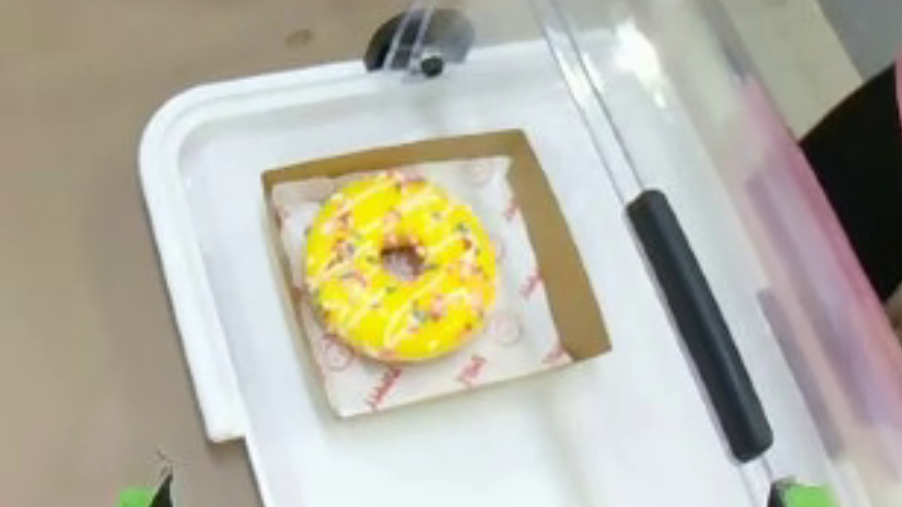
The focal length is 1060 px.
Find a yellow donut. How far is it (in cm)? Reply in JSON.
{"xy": [399, 253], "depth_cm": 50.1}
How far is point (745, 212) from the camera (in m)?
0.367
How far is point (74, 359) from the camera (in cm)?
47.3
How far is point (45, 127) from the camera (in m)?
0.523
